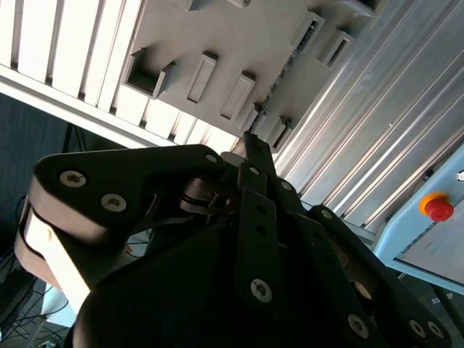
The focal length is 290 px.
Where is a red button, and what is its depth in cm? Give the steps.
Pixel: (438, 209)
Opposite edges: (430, 217), (448, 202)
Apparent span = √((448 − 430)² + (217 − 202)²) = 23 px
True span ≈ 2.8 cm
Depth = focal length × true span ÷ apparent span = 290 × 2.8 ÷ 23 = 35.3 cm
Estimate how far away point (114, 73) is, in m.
0.34
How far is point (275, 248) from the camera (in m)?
0.09
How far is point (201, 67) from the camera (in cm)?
31.3
